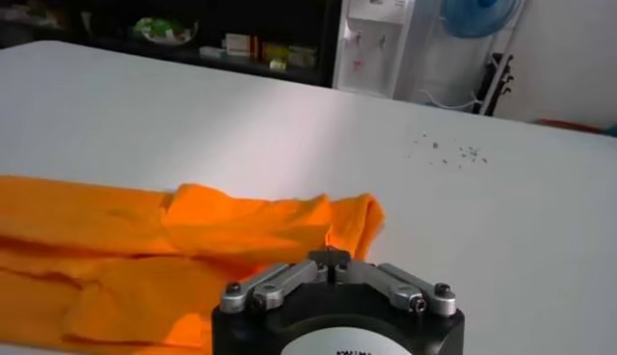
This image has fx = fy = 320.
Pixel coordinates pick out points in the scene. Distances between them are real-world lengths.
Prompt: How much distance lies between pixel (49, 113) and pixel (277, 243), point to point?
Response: roughly 42.4 cm

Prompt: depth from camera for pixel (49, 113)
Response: About 46.0 cm.

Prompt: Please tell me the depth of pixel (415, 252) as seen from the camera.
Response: Around 30.3 cm.

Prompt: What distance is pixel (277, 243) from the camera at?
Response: Roughly 28.7 cm.

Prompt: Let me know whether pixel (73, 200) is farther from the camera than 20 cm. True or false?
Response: True.

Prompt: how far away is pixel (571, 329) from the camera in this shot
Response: I'd estimate 25.1 cm.

